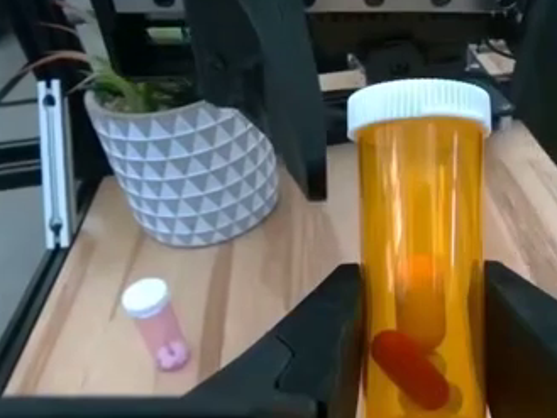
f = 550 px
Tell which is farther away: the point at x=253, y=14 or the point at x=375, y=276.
the point at x=253, y=14
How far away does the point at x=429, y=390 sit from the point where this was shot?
8.6 cm
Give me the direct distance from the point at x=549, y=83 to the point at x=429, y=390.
8.6 cm
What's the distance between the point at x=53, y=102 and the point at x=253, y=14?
45.2 cm
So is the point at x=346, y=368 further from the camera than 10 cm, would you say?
nope
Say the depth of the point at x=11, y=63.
364.2 cm
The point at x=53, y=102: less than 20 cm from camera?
nope
